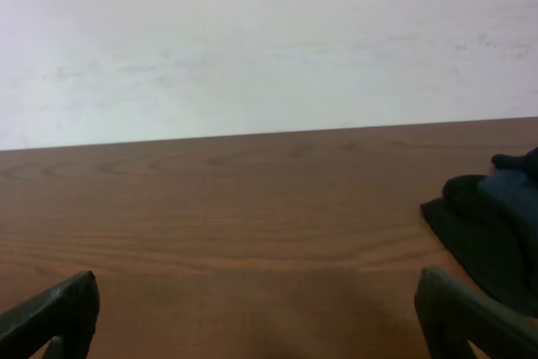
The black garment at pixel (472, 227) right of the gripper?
yep
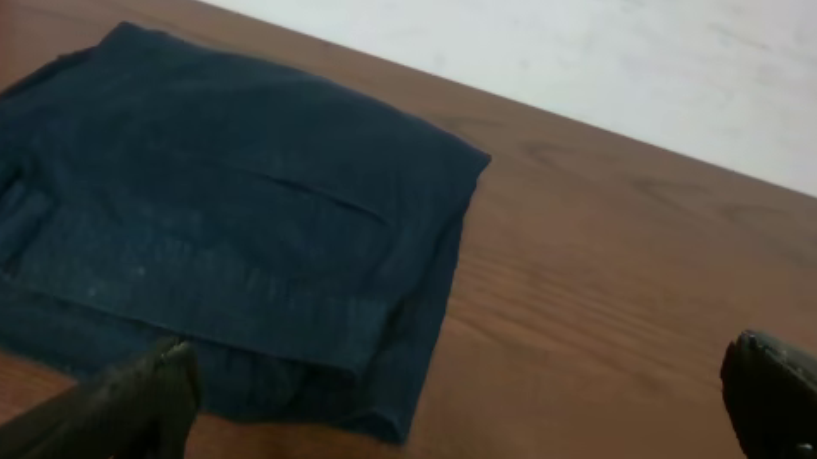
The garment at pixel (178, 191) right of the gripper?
nope
